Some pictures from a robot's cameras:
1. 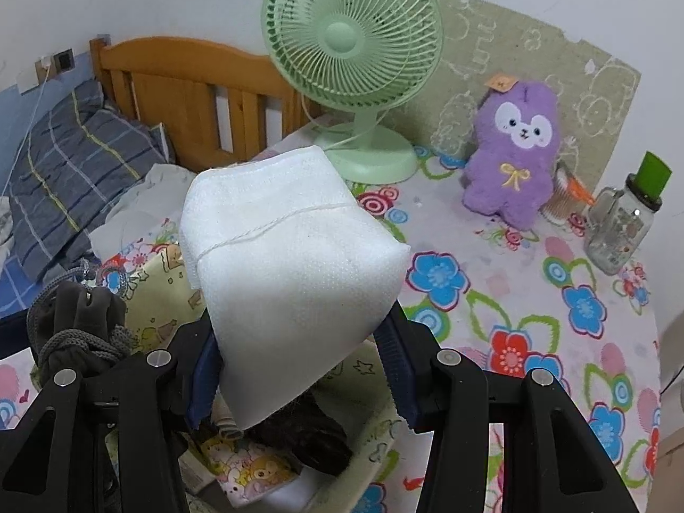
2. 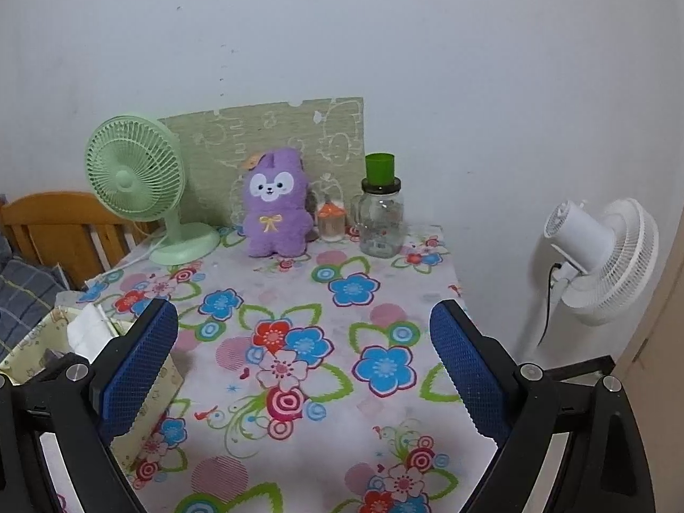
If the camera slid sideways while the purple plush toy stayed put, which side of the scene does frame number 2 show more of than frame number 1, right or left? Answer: right
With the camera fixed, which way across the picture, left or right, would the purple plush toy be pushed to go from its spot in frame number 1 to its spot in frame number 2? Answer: left
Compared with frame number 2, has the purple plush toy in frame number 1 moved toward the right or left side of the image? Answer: right
